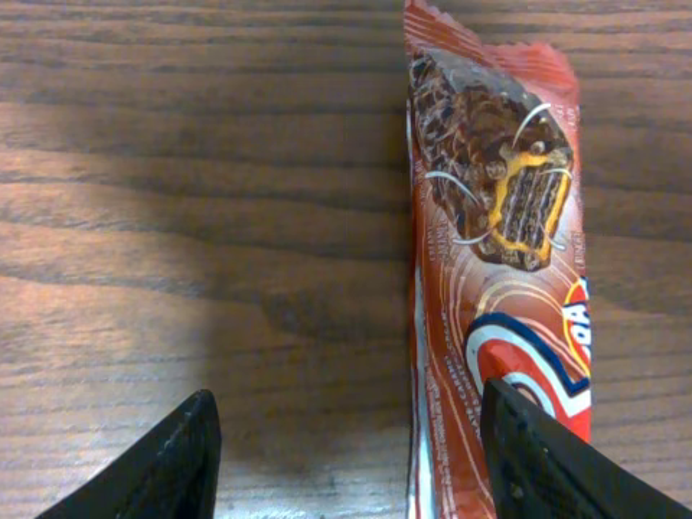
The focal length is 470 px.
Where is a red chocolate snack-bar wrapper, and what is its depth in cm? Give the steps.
Pixel: (498, 293)
Edge pixels: (415, 259), (585, 258)
Size in the image = √((585 - 415)² + (259 - 258)²) = 170 px
Physical size ≈ 3.7 cm
Depth = focal length × physical size / size in the image = 470 × 3.7 / 170 = 10.2 cm
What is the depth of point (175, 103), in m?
0.13
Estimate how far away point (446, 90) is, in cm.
11.0
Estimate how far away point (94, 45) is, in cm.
13.0
